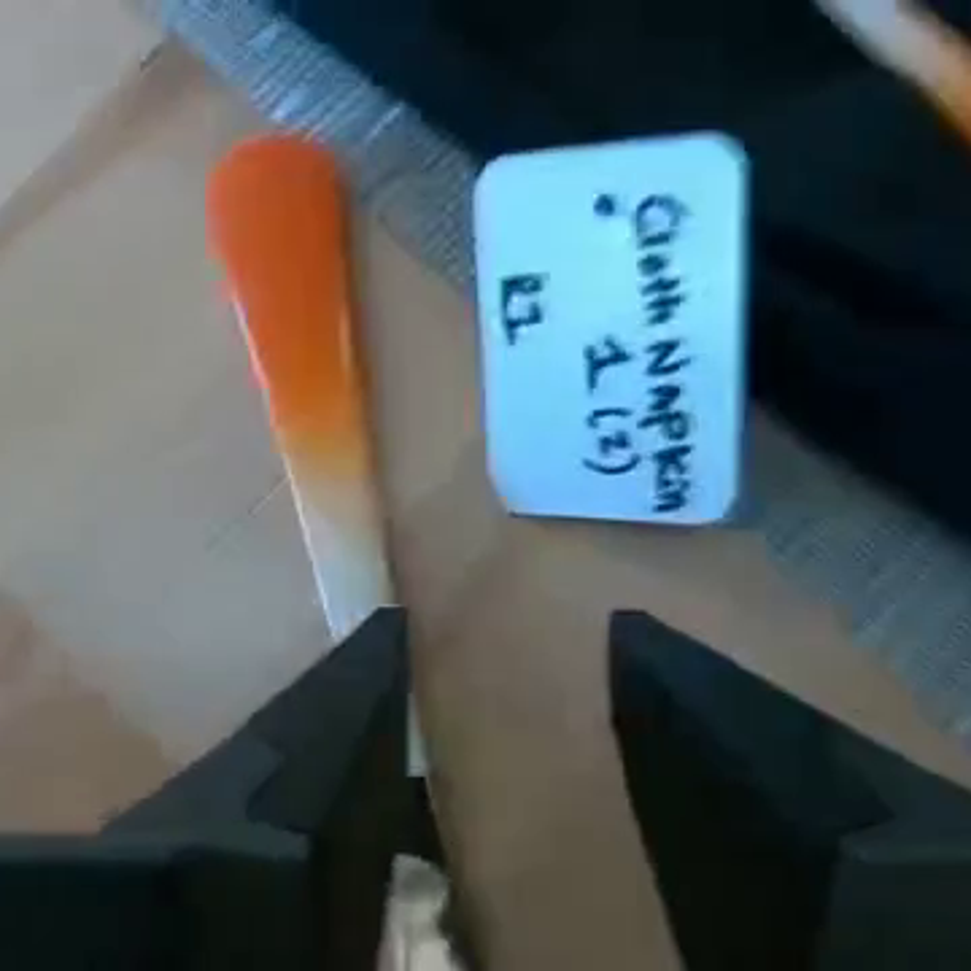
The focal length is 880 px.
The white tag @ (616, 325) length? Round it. 0.05 m
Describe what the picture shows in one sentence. A close-up view past two dark gripper fingers shows several items lying on a brown surface, including some dark material with a grey edge.
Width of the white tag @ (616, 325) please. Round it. 0.04 m
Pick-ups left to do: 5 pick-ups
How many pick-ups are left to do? 5 pick-ups
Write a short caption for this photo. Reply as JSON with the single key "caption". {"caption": "A robot gripper above a tabletop with handwritten text and colorful items"}
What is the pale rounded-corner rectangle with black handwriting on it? A label or tag
